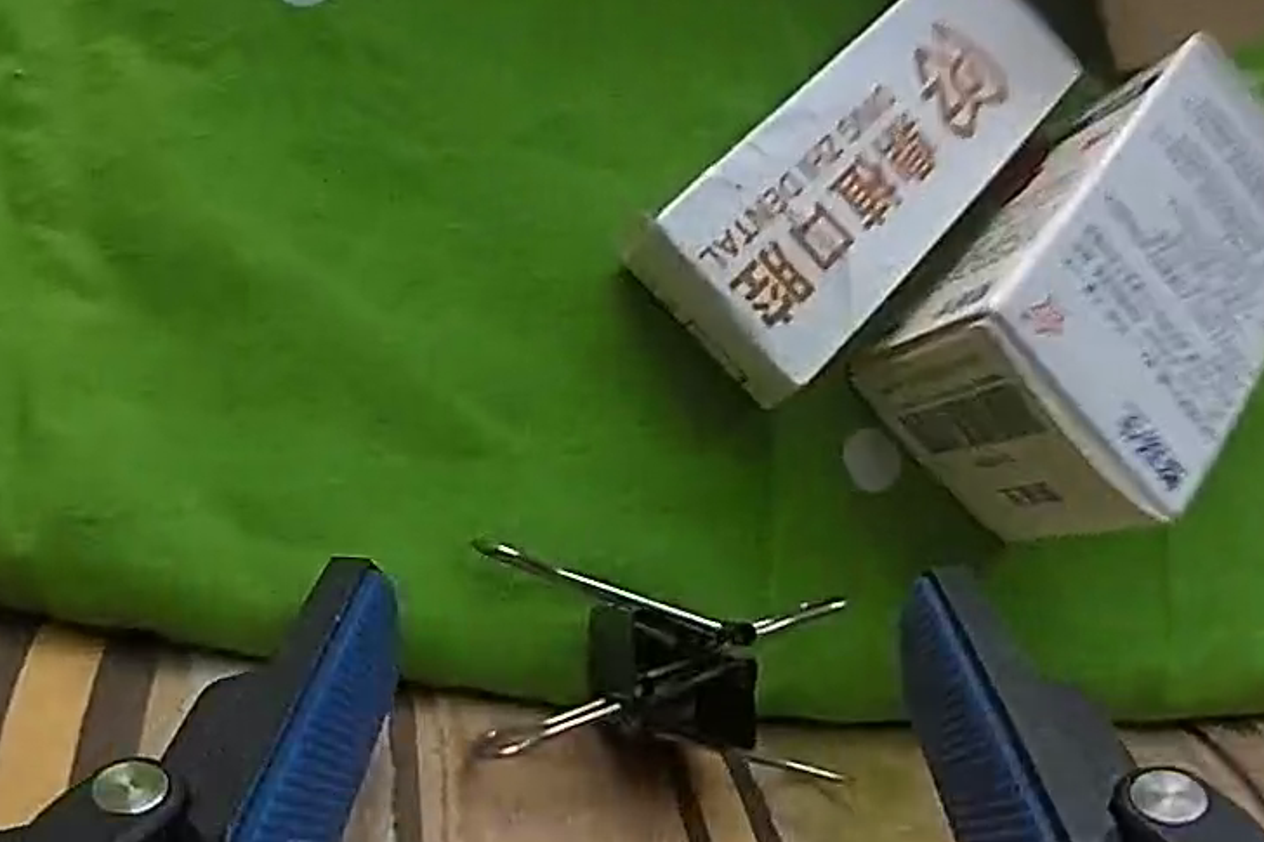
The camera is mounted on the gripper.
> Taking the soft printed green cloth at column 54, row 141 as the reference point, is the box at column 844, row 179 to the right or to the left in the picture?
(A) left (B) right
(B) right
> If the robot picked up the binder clip and carried it over to the box at column 844, row 179, would it move up or down in the image?
(A) up (B) down
(A) up
> In the robot's view, is the box at column 844, row 179 wider than 7.1cm?
(A) No (B) Yes
(A) No
> Toward the soft printed green cloth at column 54, row 141, does the binder clip need to move up or down in the image?
(A) up (B) down
(A) up
> Select right or left: which side of the binder clip is the soft printed green cloth at column 54, row 141 on in the image?
(A) left (B) right
(A) left
